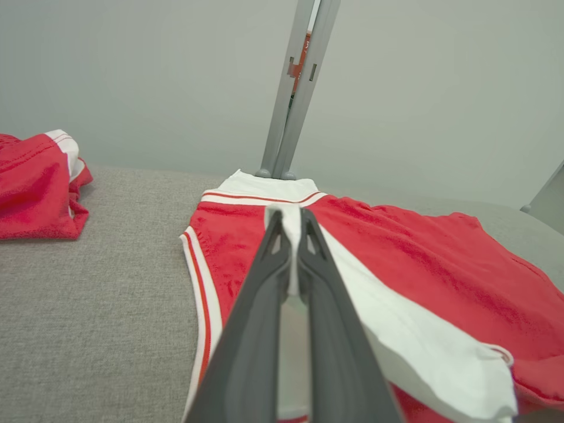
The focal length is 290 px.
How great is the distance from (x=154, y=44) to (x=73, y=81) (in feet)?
0.555

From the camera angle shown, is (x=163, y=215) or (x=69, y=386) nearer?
(x=69, y=386)

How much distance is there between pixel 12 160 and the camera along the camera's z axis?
0.233 meters

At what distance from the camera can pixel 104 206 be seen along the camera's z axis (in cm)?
27.3

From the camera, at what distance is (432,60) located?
2.088ft

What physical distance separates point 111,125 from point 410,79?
674 mm

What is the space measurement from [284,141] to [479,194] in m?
0.719

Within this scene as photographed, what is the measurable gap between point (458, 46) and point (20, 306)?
0.854 meters

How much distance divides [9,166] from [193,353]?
0.218 m

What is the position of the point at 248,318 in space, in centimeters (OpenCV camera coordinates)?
(-0.7, 2.3, 6.3)

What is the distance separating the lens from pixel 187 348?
0.599 feet

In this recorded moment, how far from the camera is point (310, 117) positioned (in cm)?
65.6

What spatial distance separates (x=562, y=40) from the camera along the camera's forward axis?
670 millimetres

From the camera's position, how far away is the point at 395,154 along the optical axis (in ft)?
2.523

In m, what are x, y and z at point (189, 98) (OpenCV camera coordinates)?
(-0.190, -0.234, 0.577)

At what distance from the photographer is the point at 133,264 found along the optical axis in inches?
8.82

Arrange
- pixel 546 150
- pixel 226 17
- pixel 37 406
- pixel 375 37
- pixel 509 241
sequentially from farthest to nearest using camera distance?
pixel 546 150, pixel 375 37, pixel 226 17, pixel 509 241, pixel 37 406

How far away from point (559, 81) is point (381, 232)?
88.5cm

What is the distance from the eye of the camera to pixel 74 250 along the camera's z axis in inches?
8.69

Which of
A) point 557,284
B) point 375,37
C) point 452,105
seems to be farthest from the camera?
point 452,105

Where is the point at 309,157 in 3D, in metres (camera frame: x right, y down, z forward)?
(0.071, -0.140, 0.718)

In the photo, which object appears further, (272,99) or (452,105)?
(452,105)

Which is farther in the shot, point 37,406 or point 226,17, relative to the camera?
point 226,17
